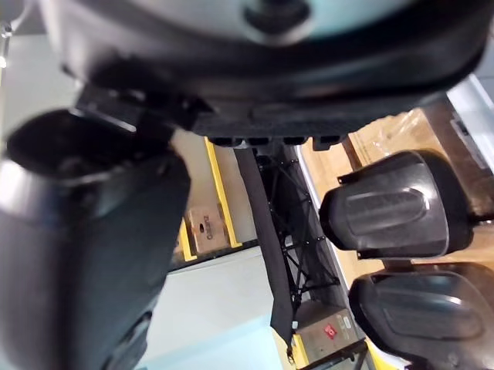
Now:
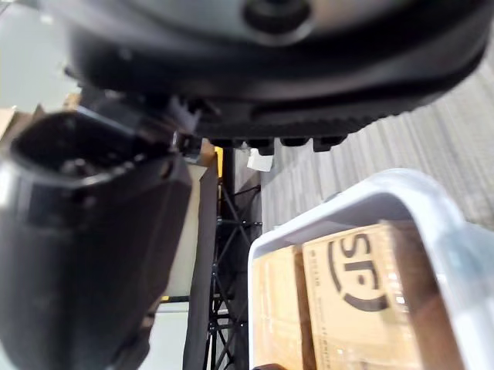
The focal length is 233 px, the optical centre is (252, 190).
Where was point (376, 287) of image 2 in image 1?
hidden
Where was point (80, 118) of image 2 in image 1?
on the gripper
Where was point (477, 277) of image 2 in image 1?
out of view
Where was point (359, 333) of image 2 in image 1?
hidden
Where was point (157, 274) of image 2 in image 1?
on the gripper
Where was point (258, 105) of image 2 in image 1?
on the gripper
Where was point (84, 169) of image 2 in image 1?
on the gripper
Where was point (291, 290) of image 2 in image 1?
hidden
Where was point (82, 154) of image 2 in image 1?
on the gripper
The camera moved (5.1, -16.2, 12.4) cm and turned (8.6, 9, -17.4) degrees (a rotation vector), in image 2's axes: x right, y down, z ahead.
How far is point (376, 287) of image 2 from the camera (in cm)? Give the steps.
Match in image 1: hidden, so can't triangulate
Estimated depth ≈ 21.8 cm
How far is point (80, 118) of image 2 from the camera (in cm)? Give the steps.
Match in image 1: it moves with the camera, so can't triangulate
Estimated depth ≈ 5.0 cm
